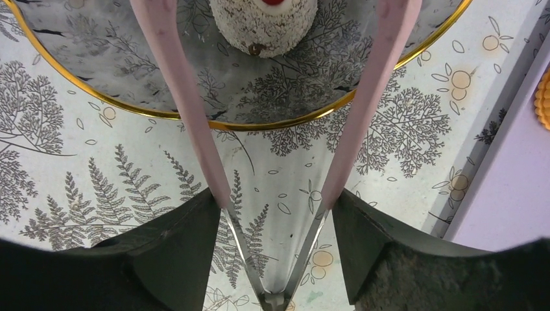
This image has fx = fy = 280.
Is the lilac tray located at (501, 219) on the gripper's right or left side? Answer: right
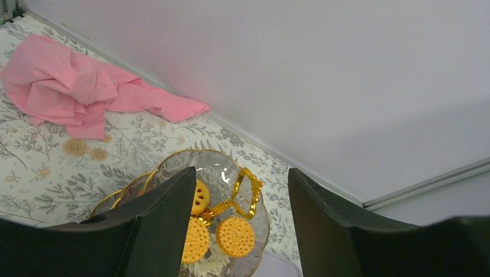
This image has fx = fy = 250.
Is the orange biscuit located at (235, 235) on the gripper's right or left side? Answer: left
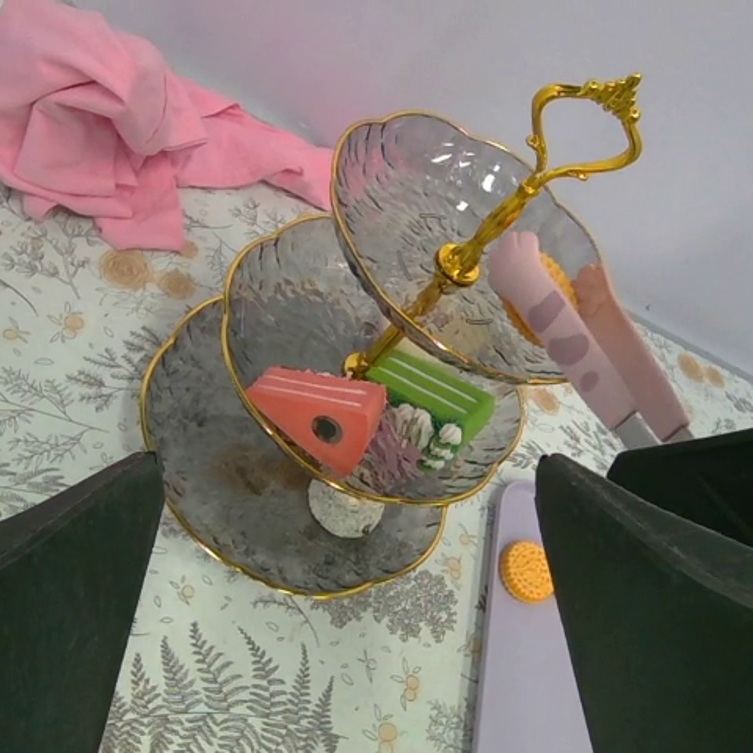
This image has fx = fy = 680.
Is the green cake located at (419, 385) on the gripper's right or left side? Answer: right
